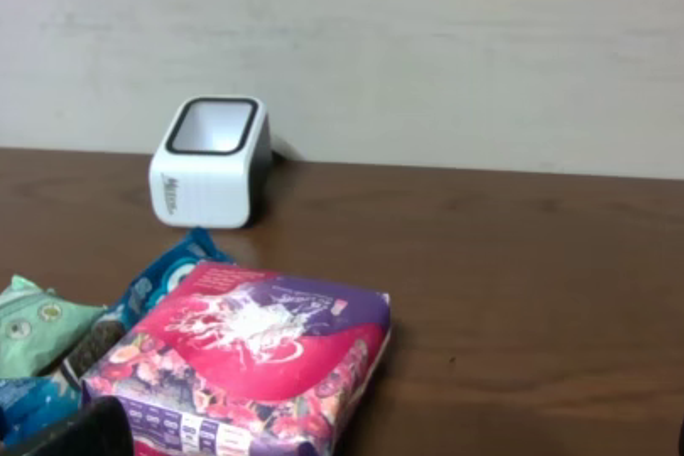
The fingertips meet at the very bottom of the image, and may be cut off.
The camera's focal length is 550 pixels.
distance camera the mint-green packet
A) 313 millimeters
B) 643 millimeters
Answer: A)
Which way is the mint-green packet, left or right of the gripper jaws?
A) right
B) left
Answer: B)
